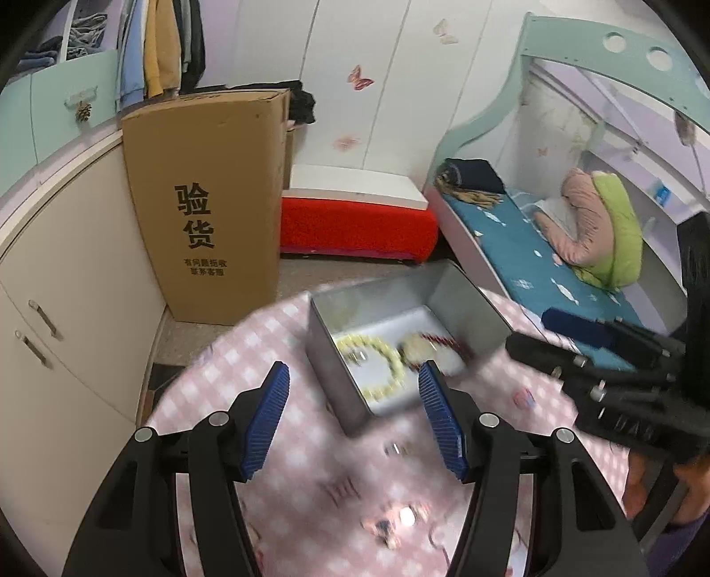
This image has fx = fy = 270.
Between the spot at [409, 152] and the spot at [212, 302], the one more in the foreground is the spot at [212, 302].
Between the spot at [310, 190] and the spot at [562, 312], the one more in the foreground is the spot at [562, 312].
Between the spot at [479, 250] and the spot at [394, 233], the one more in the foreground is the spot at [479, 250].
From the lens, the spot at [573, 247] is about 1.05m away.
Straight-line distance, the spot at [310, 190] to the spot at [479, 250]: 0.74m.
